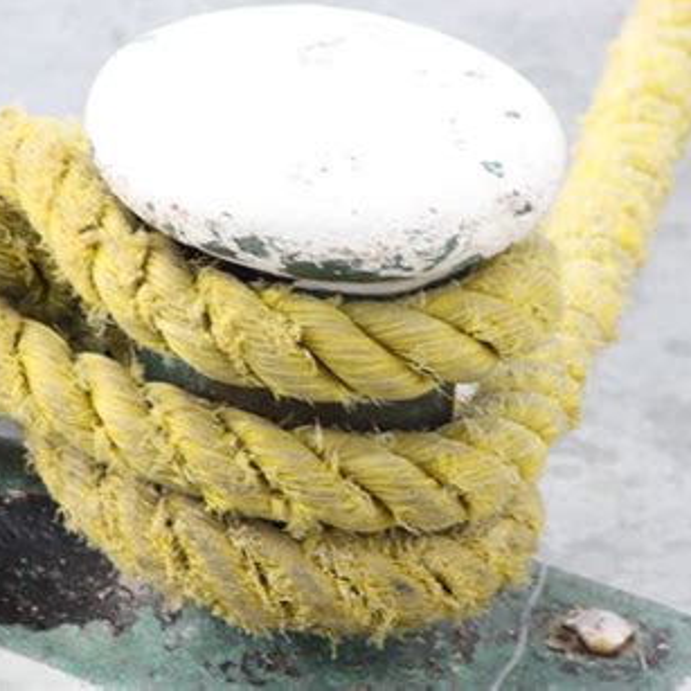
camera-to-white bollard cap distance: 91.5 cm
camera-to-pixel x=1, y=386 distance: 101.2 cm
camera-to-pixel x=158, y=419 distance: 96.8 cm
